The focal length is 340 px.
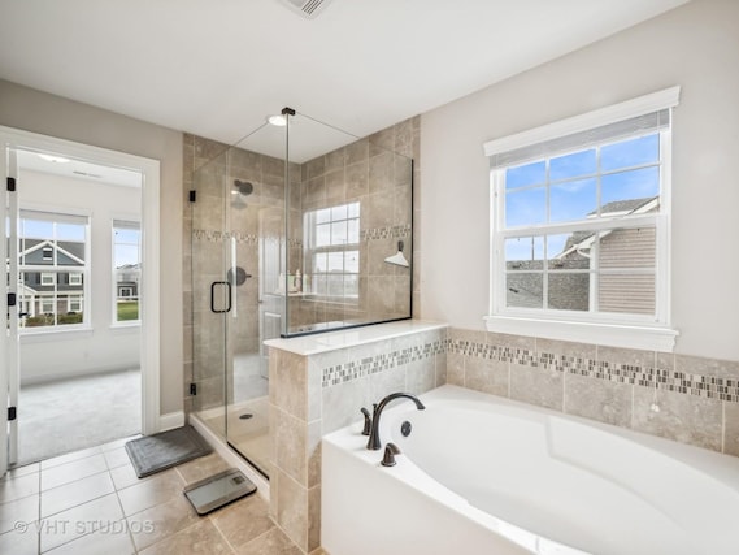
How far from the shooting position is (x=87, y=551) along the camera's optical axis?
5.26 feet

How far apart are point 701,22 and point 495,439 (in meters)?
2.16

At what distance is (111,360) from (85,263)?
4.29 ft

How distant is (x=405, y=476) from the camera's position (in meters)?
1.27

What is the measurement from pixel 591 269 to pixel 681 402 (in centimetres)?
71

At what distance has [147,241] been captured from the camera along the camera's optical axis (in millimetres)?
2708

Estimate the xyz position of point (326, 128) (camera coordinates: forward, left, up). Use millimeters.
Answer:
(2565, 314, 1121)

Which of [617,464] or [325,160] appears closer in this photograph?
[617,464]

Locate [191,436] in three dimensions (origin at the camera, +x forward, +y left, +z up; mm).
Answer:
(2686, 1366, -1225)

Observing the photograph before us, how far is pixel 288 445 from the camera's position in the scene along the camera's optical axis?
5.49 feet

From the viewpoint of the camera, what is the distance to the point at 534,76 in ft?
6.33

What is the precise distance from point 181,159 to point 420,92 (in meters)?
2.01

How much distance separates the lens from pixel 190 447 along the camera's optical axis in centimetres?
251

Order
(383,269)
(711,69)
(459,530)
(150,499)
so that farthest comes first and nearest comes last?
(383,269) → (150,499) → (711,69) → (459,530)

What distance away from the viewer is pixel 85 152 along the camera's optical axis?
8.07 feet

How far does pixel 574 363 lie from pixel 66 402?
444 cm

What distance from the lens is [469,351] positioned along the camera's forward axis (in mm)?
2211

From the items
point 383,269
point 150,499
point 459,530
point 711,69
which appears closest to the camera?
point 459,530

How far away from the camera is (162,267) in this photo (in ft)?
9.15

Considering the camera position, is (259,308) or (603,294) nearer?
(603,294)

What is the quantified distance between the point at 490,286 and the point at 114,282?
4.89 metres

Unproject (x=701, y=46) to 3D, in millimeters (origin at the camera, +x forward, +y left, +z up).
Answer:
(1405, -1445, 1002)

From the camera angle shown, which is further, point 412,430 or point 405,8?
point 412,430
